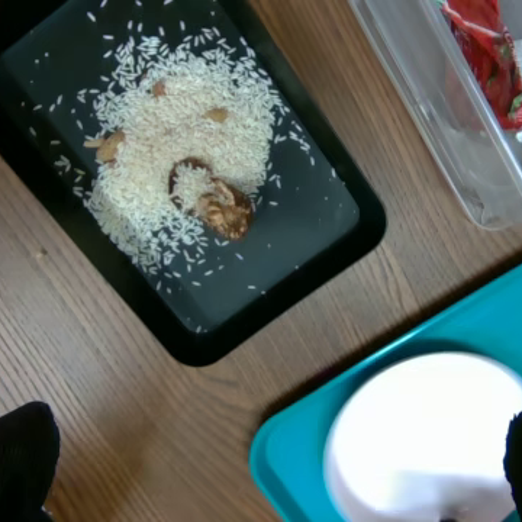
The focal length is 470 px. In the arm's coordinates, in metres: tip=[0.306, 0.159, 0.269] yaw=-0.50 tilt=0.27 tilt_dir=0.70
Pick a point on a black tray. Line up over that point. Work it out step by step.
Black tray: pixel (19, 55)
Going straight down, the gripper lands at: (248, 234)
Gap right in the picture ~ -0.156 m
Gap up in the picture ~ 0.125 m
Picture right, in the arm's axes = (cos(yaw), sin(yaw)) = (cos(-0.50), sin(-0.50)) = (0.878, -0.479)
Picture up, in the arm's axes = (-sin(yaw), cos(yaw)) = (0.479, 0.878)
Move = gap right * picture right + gap up * picture up = -0.156 * (0.878, -0.479) + 0.125 * (0.479, 0.878) = (-0.077, 0.184) m
Target = tip + move = (0.306, 0.159) + (-0.077, 0.184) = (0.229, 0.343) m
Distance to move = sqrt((-0.077)**2 + 0.184**2) = 0.199 m
Lined up to begin with (within 0.02 m)? 0.199 >= 0.02, so no
